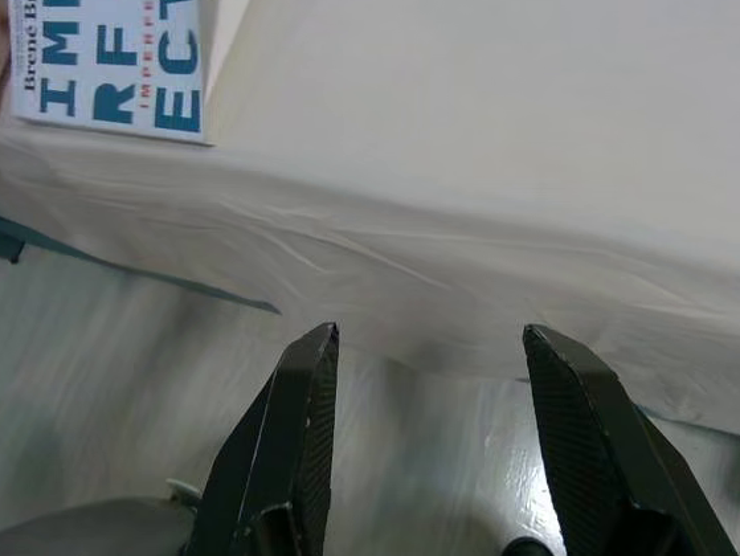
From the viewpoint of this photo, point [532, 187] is 25.2 centimeters away.
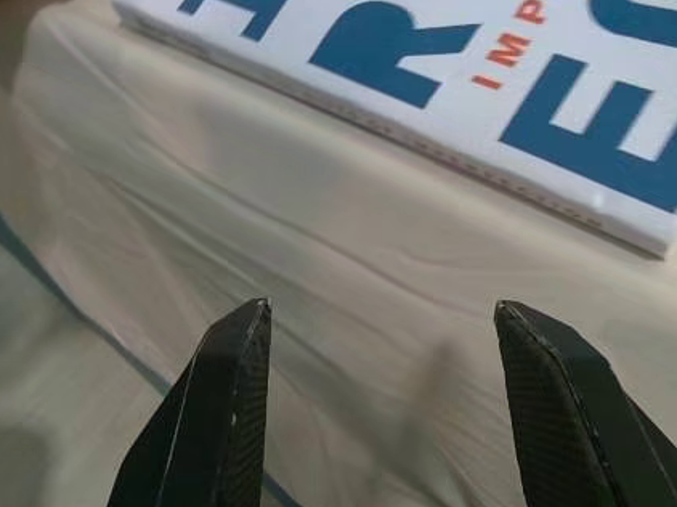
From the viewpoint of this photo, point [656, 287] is 12.4 centimeters away.
